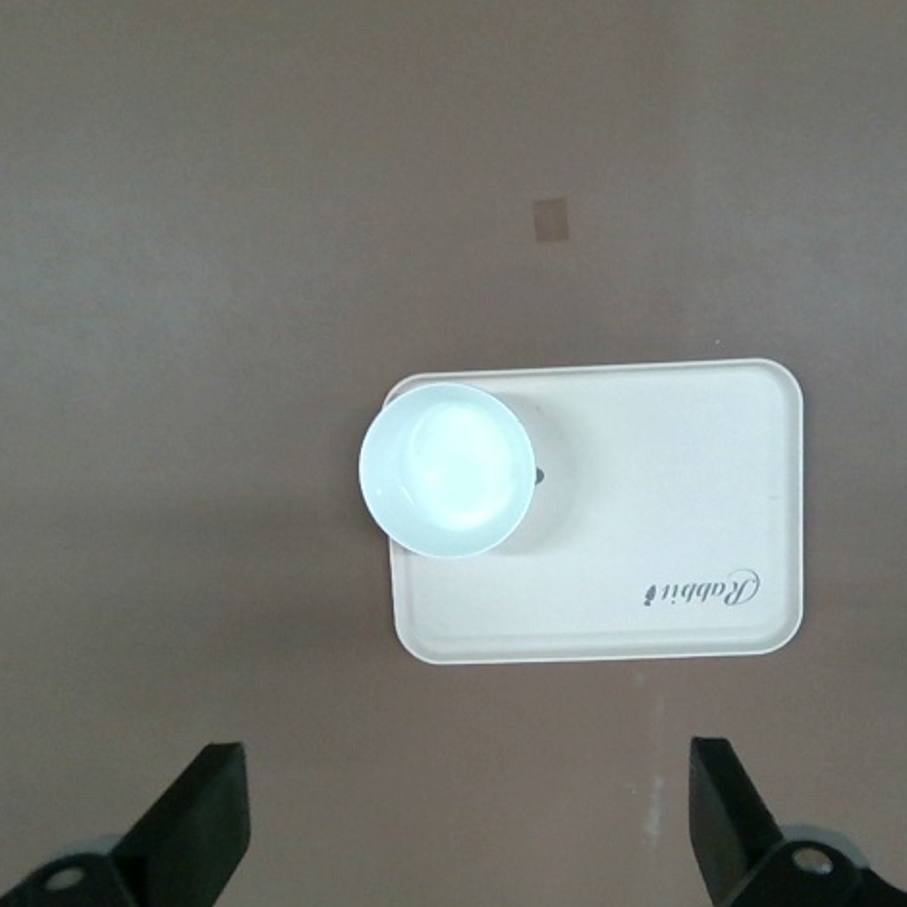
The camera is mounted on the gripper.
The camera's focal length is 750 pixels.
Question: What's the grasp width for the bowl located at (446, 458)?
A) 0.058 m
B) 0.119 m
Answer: B

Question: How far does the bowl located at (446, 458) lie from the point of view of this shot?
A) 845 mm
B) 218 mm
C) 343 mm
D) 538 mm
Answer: D

